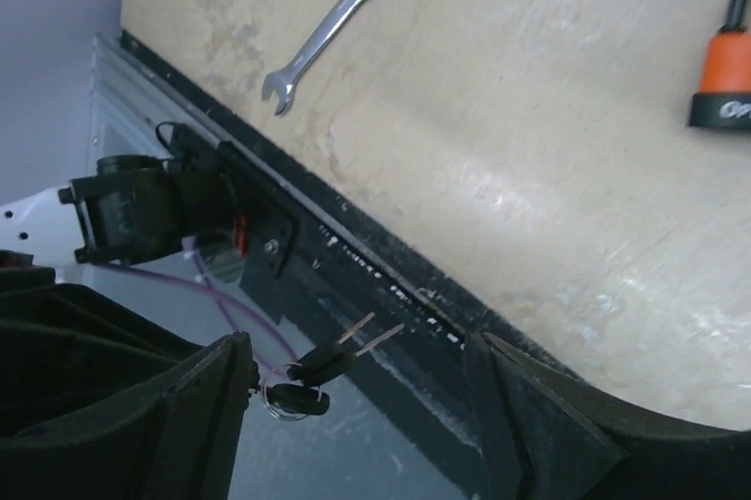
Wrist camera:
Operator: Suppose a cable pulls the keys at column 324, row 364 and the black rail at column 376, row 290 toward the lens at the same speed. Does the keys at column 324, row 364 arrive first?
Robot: yes
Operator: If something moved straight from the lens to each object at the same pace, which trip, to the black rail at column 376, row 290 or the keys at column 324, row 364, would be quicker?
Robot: the keys
